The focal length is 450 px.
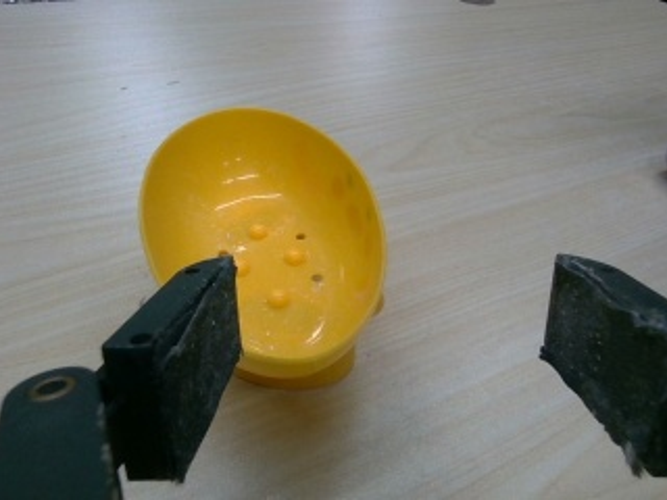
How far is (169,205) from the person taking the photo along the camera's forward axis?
169mm

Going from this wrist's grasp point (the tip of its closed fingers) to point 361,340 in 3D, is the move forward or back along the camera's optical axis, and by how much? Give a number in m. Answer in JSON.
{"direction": "forward", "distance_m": 0.069}

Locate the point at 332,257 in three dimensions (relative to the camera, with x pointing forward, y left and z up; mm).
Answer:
(177, 0, -3)

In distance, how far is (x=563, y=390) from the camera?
6.66 inches

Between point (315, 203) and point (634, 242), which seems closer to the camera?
point (315, 203)

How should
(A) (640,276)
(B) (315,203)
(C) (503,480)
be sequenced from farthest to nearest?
1. (A) (640,276)
2. (B) (315,203)
3. (C) (503,480)

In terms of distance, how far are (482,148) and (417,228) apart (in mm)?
96

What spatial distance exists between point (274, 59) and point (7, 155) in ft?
0.66

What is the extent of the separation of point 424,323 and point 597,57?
38.5 cm

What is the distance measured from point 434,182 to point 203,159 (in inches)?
5.25

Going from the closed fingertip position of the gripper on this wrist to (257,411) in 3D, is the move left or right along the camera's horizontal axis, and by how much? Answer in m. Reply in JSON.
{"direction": "left", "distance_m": 0.042}

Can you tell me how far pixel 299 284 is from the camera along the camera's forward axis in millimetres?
169

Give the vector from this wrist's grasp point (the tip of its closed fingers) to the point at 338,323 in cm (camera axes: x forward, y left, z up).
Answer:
(3.6, 1.4, -1.7)

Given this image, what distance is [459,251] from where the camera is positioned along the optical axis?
0.22 meters

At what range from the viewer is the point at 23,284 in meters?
0.20

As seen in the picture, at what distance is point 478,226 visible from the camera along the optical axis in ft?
0.77

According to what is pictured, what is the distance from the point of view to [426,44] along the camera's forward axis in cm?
41.5

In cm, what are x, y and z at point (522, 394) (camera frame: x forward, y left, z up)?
(16.7, -7.2, -5.5)

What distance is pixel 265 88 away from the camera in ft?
1.10

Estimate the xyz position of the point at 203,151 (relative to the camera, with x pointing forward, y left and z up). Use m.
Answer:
(0.187, 0.052, 0.040)

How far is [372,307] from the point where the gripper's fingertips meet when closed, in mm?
15

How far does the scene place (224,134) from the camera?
191 mm

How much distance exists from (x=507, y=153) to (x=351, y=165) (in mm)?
159

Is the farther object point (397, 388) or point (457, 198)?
point (457, 198)

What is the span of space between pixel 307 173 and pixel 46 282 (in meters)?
0.12

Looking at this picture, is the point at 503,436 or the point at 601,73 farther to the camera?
the point at 601,73

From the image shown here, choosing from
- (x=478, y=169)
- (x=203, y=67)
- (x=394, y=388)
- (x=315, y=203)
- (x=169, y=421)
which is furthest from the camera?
(x=203, y=67)
